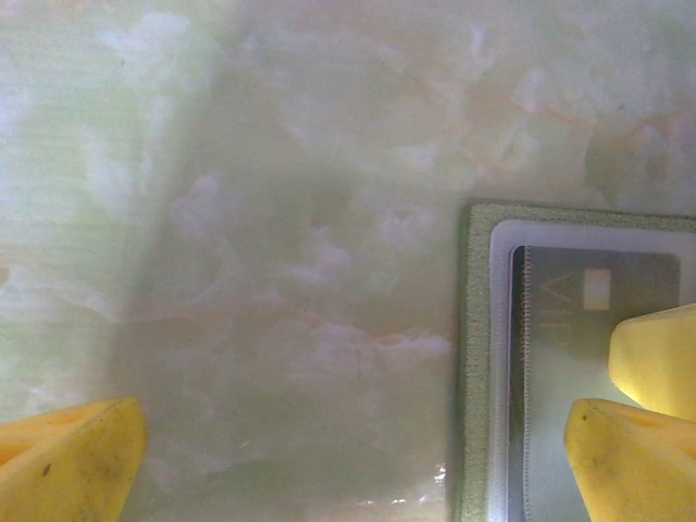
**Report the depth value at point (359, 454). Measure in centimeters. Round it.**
Point (359, 454) sits about 11cm away.

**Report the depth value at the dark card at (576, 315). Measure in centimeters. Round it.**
The dark card at (576, 315) sits about 12cm away.

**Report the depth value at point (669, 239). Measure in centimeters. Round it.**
Point (669, 239) sits about 13cm away.

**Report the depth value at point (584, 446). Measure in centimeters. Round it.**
Point (584, 446) sits about 9cm away.

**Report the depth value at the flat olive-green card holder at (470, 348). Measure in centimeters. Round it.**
The flat olive-green card holder at (470, 348) sits about 11cm away.

